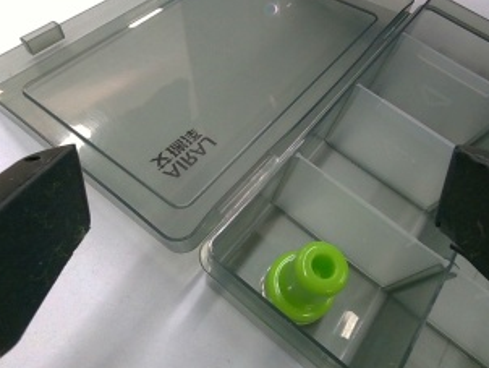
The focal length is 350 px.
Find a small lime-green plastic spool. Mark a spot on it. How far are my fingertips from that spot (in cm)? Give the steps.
Where the fingertips would meet: at (255, 171), depth ≈ 10.8 cm
Small lime-green plastic spool: at (306, 281), depth ≈ 10.8 cm
Ahead = object depth - fingertip depth = 10.8 - 10.8 = 0.0 cm
Right of the fingertips ≈ 1.6 cm
Down from the fingertips ≈ 3.4 cm
Straight-line distance = √(ahead² + right² + down²) = √(0.0² + 1.6² + 3.4²) = 3.8 cm
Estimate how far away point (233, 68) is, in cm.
19.9
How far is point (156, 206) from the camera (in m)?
0.153
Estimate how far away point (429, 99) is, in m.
0.184
